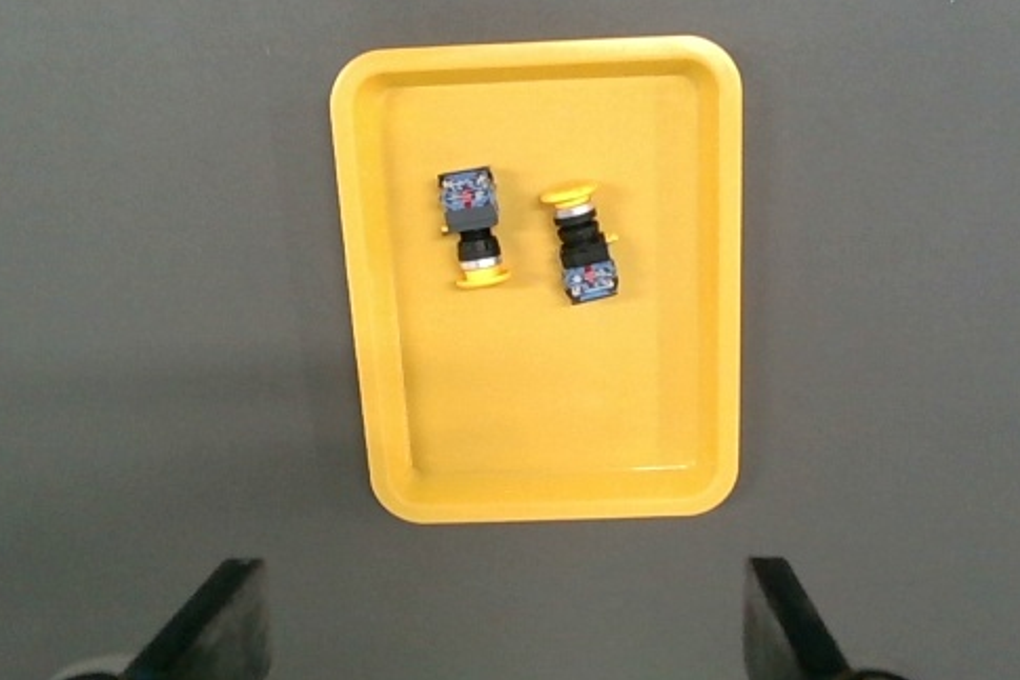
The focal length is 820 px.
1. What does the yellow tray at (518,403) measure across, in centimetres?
26.7 centimetres, roughly.
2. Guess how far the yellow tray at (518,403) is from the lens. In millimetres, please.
Roughly 604 millimetres from the viewpoint.
